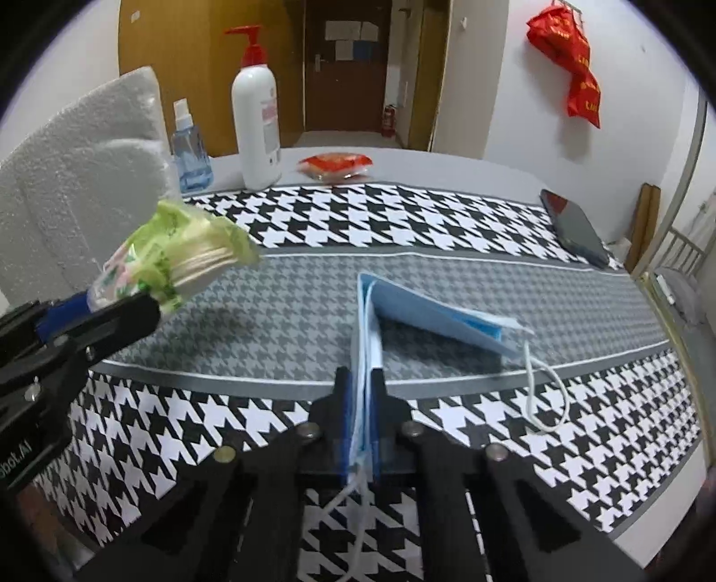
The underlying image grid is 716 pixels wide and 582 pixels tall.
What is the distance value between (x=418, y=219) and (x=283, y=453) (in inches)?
9.05

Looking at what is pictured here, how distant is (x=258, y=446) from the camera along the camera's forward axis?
0.113m

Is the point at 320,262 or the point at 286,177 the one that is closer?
the point at 320,262

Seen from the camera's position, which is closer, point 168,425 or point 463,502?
point 463,502

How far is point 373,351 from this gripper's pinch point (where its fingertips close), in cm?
1.6

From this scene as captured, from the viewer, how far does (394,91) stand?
8.970ft

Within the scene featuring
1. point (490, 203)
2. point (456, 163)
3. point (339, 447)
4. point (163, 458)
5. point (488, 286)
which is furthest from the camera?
point (456, 163)

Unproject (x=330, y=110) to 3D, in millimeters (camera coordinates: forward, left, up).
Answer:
(2945, 371, 2568)

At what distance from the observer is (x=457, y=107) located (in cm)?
123.0

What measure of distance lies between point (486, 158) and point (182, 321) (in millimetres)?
1344

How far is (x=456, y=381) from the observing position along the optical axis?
0.140 m

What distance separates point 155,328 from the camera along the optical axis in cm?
9.2

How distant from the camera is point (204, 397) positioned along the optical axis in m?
0.126

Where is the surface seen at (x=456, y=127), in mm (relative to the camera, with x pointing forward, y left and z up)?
(1290, -576, 1043)

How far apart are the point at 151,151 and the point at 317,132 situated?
3751mm

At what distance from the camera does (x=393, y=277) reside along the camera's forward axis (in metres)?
0.192

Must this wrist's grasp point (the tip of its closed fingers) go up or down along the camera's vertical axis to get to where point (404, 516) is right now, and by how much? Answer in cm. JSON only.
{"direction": "down", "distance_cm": 5.7}

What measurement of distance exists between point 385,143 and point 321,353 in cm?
334.4

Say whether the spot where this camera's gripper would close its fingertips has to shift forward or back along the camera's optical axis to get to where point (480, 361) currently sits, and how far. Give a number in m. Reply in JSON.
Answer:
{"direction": "forward", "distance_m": 0.019}

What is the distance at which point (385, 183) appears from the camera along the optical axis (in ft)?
0.970

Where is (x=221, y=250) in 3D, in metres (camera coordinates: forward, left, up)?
(0.103, 0.057, 0.023)

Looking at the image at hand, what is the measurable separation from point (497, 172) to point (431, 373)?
15.64 inches

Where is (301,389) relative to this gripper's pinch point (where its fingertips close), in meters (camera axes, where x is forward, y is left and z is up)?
(0.005, 0.031, -0.007)

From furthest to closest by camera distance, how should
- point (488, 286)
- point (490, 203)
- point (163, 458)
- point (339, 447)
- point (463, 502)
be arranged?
point (490, 203) > point (488, 286) > point (163, 458) > point (339, 447) > point (463, 502)

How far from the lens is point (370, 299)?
0.138 m

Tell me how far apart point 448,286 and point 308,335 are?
10.3cm

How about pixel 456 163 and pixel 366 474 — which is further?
pixel 456 163
